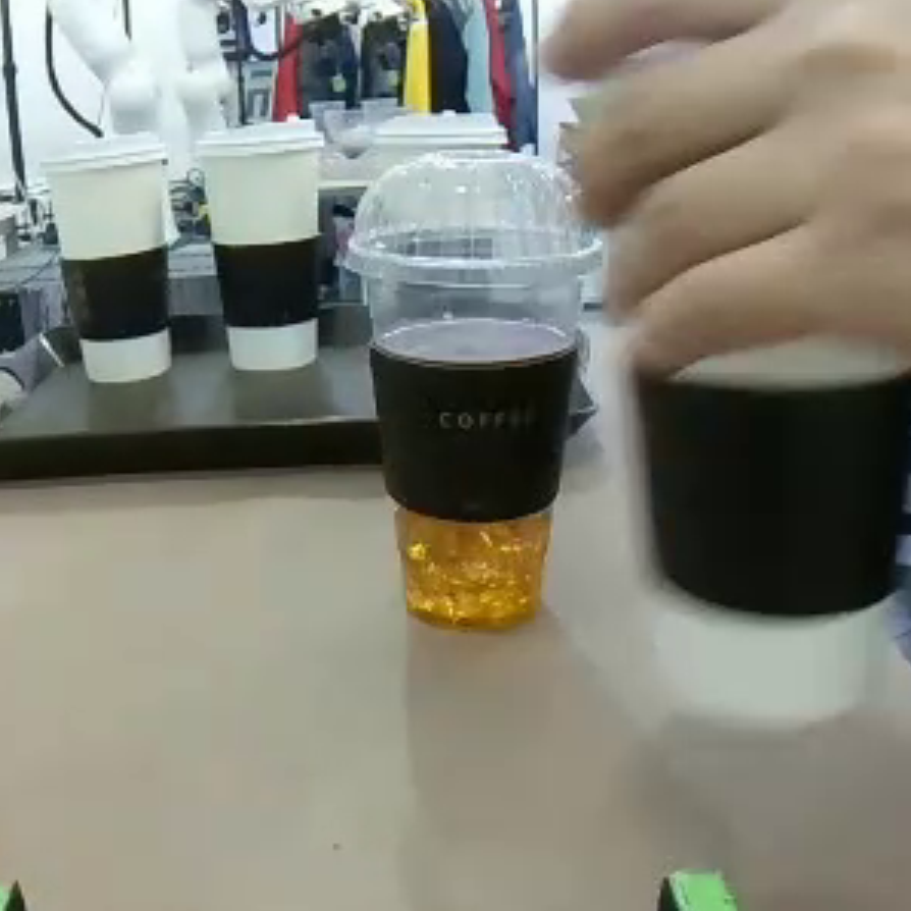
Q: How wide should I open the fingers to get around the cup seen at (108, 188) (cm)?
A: ~7.4cm.
